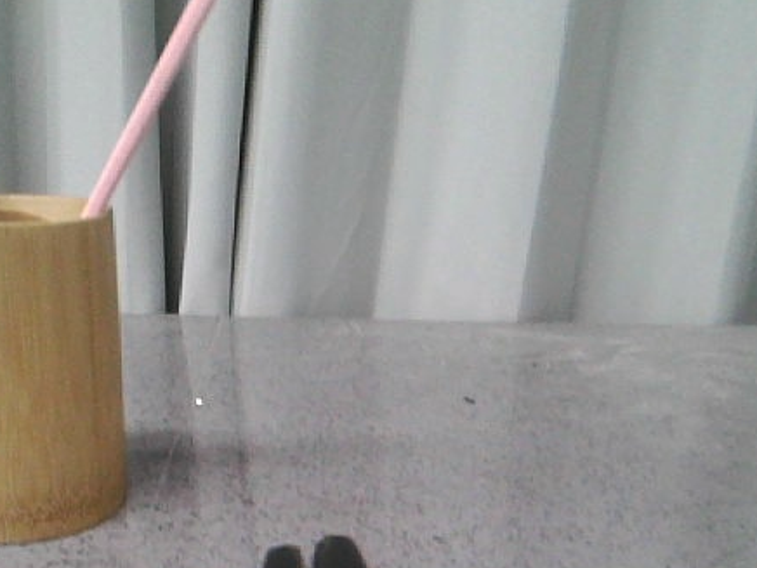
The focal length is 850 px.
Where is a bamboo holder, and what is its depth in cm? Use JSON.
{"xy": [11, 278], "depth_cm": 30.5}
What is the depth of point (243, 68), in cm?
64.2
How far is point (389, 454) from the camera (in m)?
0.44
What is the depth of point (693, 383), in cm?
56.0
